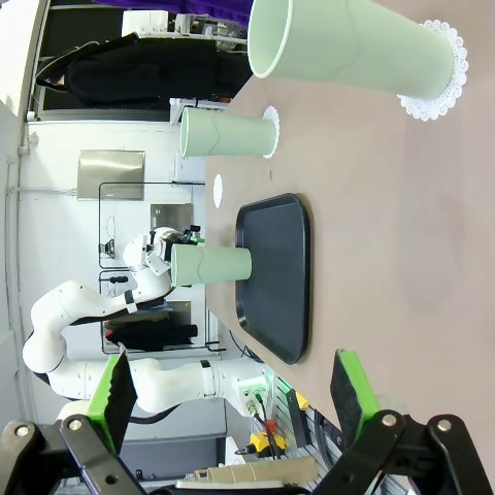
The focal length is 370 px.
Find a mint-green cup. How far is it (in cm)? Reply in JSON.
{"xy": [196, 265], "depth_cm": 72.6}
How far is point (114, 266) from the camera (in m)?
4.214
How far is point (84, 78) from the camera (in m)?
2.085
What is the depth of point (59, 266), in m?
4.088
